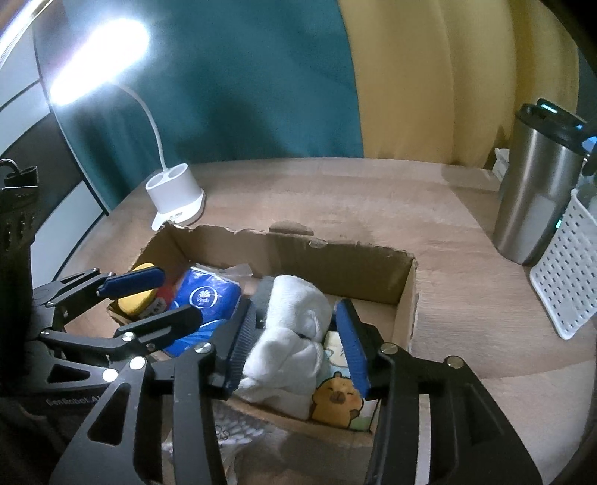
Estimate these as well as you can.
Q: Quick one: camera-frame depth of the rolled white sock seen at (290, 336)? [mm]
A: Roughly 130 mm.
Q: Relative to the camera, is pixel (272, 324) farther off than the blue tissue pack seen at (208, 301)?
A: nope
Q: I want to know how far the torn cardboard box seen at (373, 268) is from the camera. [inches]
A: The camera is 6.4 in from the torn cardboard box seen at (373, 268).
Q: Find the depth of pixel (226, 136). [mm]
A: About 435 mm from the camera.
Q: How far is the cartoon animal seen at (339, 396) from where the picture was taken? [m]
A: Maybe 0.119 m.
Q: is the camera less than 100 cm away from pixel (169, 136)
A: yep
